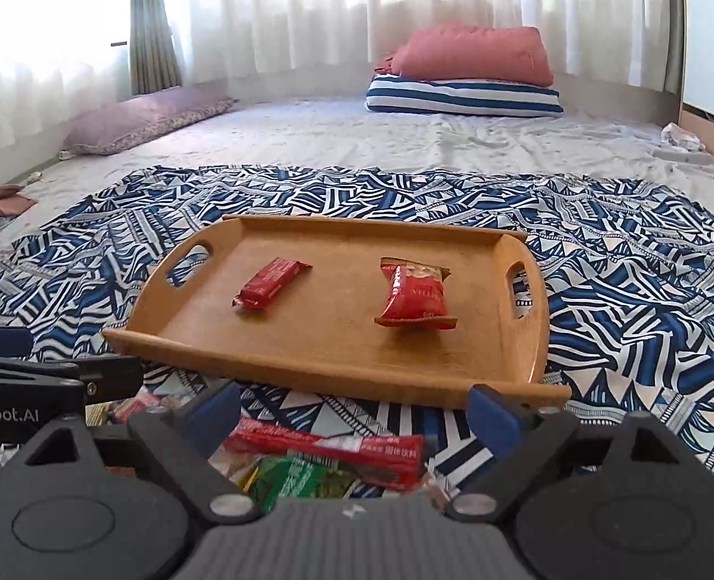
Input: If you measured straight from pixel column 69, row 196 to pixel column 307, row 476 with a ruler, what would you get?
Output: 93.8 cm
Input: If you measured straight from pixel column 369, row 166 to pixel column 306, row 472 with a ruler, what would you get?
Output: 64.0 cm
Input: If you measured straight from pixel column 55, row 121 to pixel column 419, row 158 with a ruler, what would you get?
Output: 137.8 cm
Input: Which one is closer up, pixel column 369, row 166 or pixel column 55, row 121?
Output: Pixel column 369, row 166
